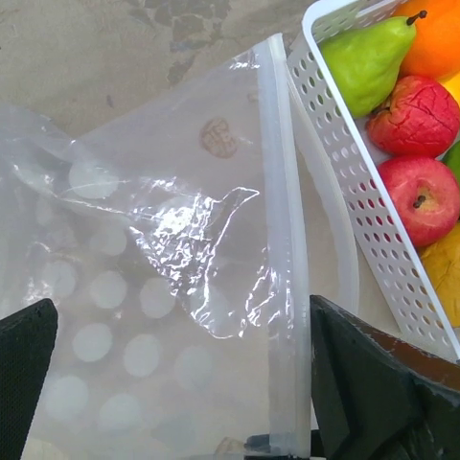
> Which appears later when sweeping across the photo from right to left, the green pear or the dimpled orange seen at (450, 28)?
1: the green pear
2: the dimpled orange
1
> Does nudging the green pear on its right side, as the camera sees it, move it farther or closer, relative to the dimpled orange seen at (450, 28)?
1: farther
2: closer
1
> For someone being photographed and looking back at this camera, is the wrinkled red fruit seen at (414, 124) on their left or right?
1: right
2: left
2
